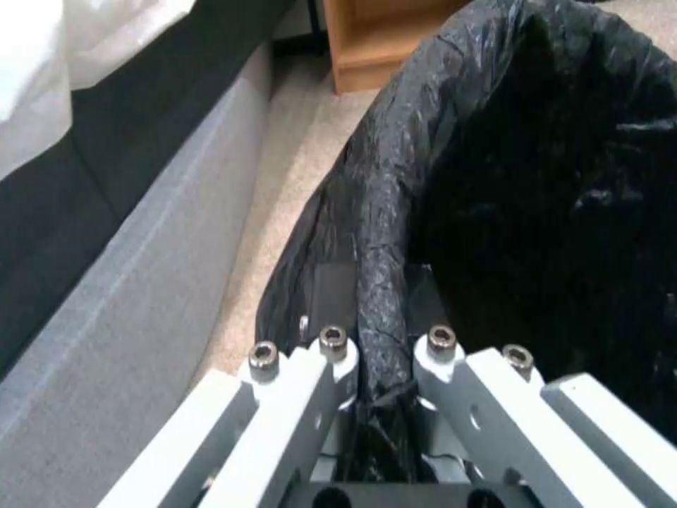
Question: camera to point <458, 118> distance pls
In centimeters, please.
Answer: approx. 13.1 centimeters

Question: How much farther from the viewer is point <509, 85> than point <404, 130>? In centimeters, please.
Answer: approx. 2.5 centimeters

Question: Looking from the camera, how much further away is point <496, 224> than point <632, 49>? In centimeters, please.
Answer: approx. 5.7 centimeters

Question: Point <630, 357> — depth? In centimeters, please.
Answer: approx. 18.7 centimeters

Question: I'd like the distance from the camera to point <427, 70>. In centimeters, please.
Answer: approx. 12.8 centimeters

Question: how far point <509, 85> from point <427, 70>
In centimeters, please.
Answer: approx. 4.3 centimeters

